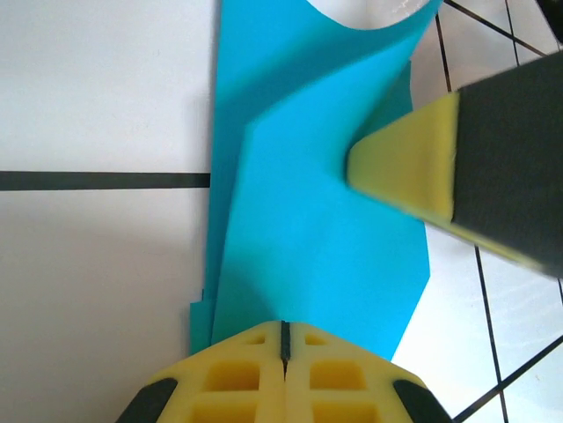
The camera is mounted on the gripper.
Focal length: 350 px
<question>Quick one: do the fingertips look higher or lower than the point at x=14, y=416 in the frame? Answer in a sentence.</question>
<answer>The fingertips are higher in the frame.</answer>
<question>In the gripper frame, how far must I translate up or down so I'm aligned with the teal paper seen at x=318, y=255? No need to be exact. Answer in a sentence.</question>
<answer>Looking through the wrist camera, the vertical separation between the gripper's forward line and the teal paper seen at x=318, y=255 is 1cm up.</answer>
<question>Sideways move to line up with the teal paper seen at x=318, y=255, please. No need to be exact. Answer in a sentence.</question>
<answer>Seen from the wrist camera, the teal paper seen at x=318, y=255 is offset from the fingertips by 1cm right.</answer>
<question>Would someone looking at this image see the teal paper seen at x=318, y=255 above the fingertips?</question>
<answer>Yes.</answer>
